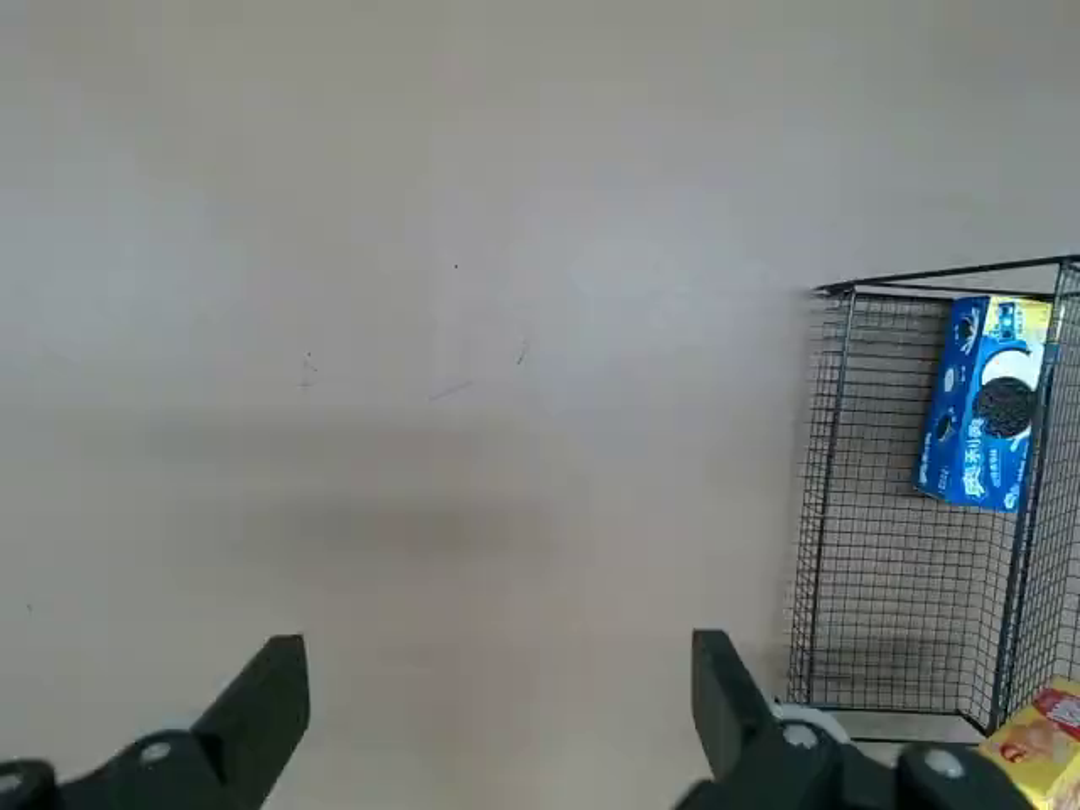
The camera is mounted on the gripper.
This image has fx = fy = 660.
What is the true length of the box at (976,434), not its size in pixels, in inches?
Maybe 6.7 inches.
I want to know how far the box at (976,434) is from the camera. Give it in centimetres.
It's about 53.4 centimetres away.
